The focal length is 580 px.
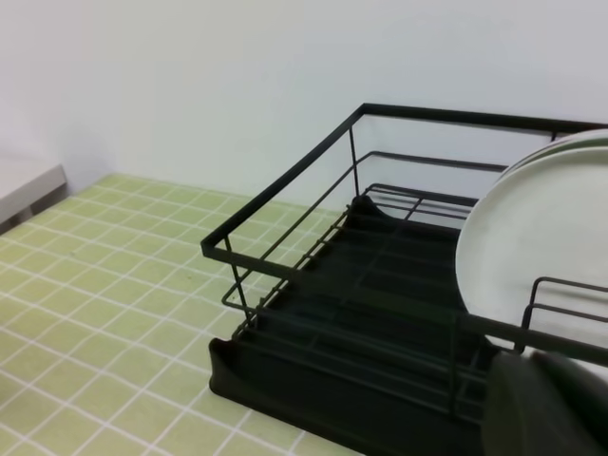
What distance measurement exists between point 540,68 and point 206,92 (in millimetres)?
397

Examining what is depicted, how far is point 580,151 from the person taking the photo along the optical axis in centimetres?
38.6

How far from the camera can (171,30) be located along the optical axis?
2.357 ft

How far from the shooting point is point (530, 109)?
591 mm

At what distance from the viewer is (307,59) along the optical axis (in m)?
0.663

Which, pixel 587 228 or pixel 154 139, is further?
pixel 154 139

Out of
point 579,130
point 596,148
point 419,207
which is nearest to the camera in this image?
point 596,148

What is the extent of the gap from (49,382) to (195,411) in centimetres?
14.3

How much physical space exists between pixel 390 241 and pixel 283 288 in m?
0.145

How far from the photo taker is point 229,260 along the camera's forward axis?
429 mm

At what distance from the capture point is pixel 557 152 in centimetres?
39.8

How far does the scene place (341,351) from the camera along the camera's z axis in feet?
1.676

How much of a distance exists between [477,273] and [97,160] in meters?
0.654

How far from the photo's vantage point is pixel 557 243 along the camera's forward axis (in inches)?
16.88

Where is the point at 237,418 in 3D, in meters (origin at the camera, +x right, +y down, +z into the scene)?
(-0.045, 0.139, 0.465)

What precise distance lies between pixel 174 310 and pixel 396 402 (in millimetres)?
250

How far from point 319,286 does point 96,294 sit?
32.6 centimetres

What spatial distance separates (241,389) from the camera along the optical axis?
0.469 meters

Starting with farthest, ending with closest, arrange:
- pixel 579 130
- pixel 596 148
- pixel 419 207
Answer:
pixel 419 207
pixel 579 130
pixel 596 148

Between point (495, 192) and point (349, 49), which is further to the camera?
point (349, 49)

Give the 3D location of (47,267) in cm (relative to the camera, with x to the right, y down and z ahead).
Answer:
(-28.7, 2.6, 68.0)

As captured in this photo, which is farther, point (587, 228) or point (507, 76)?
point (507, 76)

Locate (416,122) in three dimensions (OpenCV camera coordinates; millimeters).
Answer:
(140, -140, 659)
